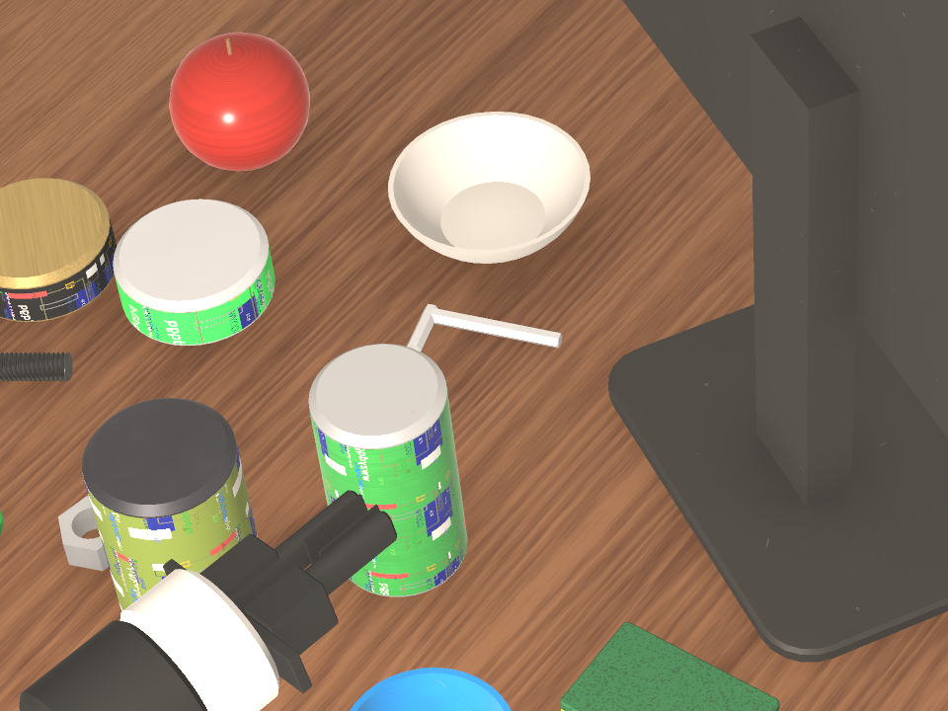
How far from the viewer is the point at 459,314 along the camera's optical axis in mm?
1542

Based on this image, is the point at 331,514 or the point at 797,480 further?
the point at 797,480

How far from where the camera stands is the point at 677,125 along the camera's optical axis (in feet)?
5.37

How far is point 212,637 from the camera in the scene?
123.4cm

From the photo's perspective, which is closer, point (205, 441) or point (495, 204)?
point (205, 441)

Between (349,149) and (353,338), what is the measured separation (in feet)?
0.48

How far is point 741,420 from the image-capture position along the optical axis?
1472mm

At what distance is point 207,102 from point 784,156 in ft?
1.40

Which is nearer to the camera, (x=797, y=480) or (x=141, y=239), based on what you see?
(x=797, y=480)

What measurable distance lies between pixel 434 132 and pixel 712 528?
1.015ft

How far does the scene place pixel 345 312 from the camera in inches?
61.44

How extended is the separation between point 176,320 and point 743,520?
1.075 ft

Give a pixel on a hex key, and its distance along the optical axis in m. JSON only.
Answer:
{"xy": [480, 327], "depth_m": 1.537}

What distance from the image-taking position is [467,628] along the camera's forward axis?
4.625 feet

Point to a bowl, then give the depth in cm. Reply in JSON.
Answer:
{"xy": [489, 186], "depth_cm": 161.2}

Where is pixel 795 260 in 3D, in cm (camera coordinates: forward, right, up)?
(131.6, 14.7, 4.4)

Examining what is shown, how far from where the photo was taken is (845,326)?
1.34m

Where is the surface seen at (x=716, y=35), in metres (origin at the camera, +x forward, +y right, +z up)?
(1.390, 0.117, 0.155)

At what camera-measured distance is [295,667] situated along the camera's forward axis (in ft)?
4.07
